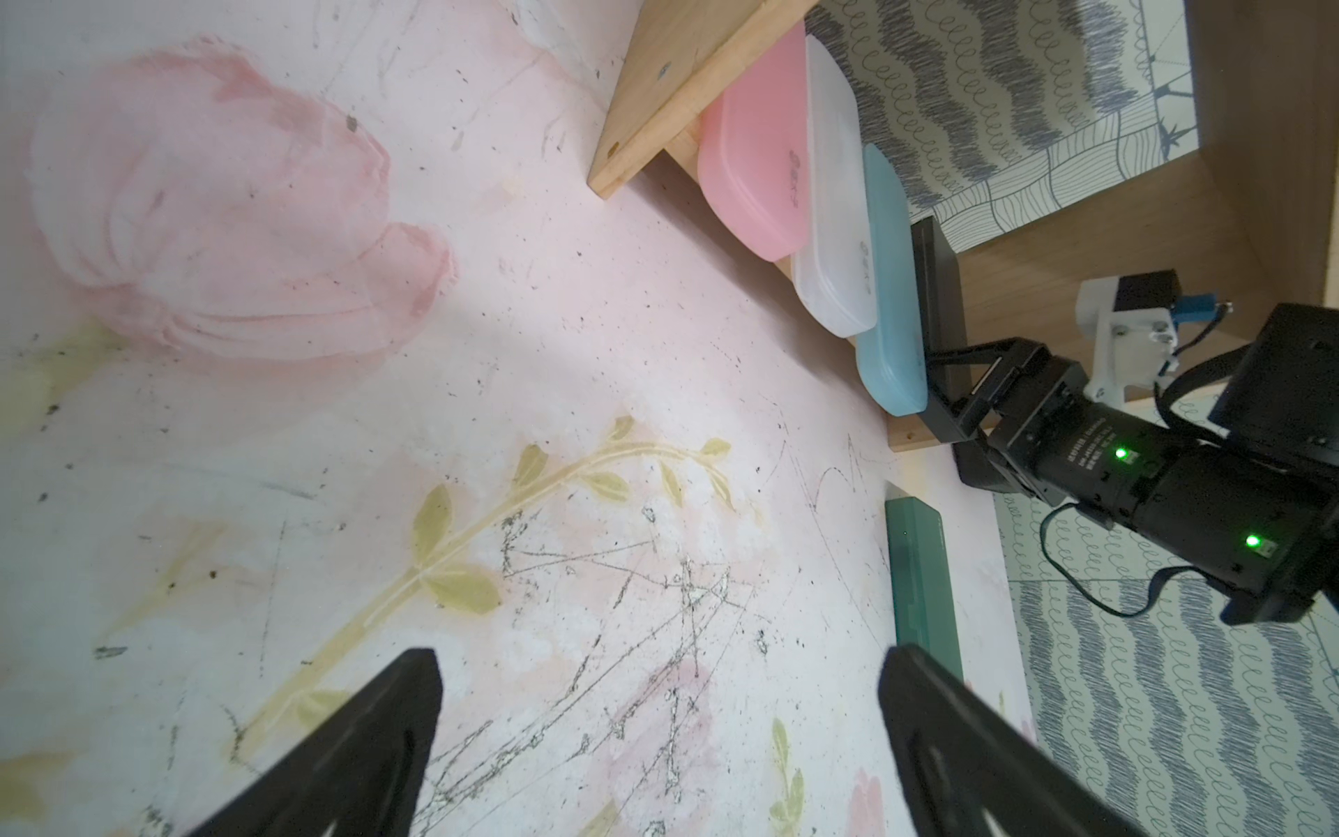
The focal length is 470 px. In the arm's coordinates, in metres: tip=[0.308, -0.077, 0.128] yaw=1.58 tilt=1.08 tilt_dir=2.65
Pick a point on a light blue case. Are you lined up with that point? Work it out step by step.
Light blue case: pixel (890, 347)
Going straight down, the gripper lands at: (458, 653)
Offset right in the image ≈ 0.222 m
Offset up in the image ≈ 0.167 m
Image right, in the arm's axes = (cos(yaw), sin(yaw)) = (cos(1.58), sin(1.58)) = (-0.009, 1.000)
Image up, in the arm's axes = (-sin(yaw), cos(yaw)) = (-1.000, -0.009)
Move = offset right * image right + offset up * image up = 0.222 * (-0.009, 1.000) + 0.167 * (-1.000, -0.009) = (-0.169, 0.220) m
New position = tip + move = (0.308, -0.077) + (-0.169, 0.220) = (0.139, 0.143) m
Length of the move = sqrt((-0.169)^2 + 0.220^2) = 0.277 m
Lined up (within 0.02 m)? 0.277 >= 0.02, so no
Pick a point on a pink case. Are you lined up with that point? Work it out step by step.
Pink case: pixel (755, 123)
Going straight down, the gripper lands at: (458, 653)
Offset right in the image ≈ 0.078 m
Offset up in the image ≈ 0.233 m
Image right, in the arm's axes = (cos(yaw), sin(yaw)) = (cos(1.58), sin(1.58)) = (-0.009, 1.000)
Image up, in the arm's axes = (-sin(yaw), cos(yaw)) = (-1.000, -0.009)
Move = offset right * image right + offset up * image up = 0.078 * (-0.009, 1.000) + 0.233 * (-1.000, -0.009) = (-0.234, 0.076) m
New position = tip + move = (0.308, -0.077) + (-0.234, 0.076) = (0.074, -0.001) m
Length of the move = sqrt((-0.234)^2 + 0.076^2) = 0.246 m
Lined up (within 0.02 m)? 0.246 >= 0.02, so no
